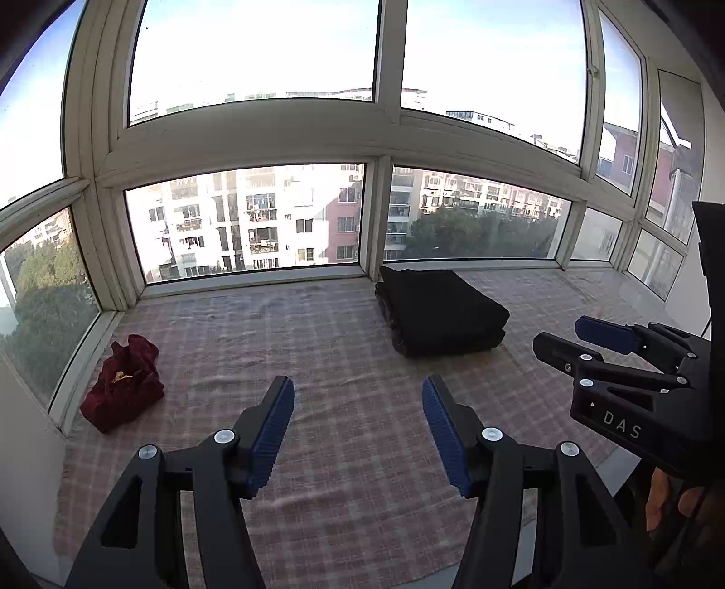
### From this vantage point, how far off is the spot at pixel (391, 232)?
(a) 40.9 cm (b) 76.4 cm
b

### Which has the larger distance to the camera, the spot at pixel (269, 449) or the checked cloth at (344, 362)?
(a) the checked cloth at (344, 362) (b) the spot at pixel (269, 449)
a

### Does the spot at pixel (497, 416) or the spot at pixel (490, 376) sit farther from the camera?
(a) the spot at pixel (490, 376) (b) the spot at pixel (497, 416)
a

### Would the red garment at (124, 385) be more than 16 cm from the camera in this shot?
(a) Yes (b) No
a

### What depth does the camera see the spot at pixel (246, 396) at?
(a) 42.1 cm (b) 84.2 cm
a

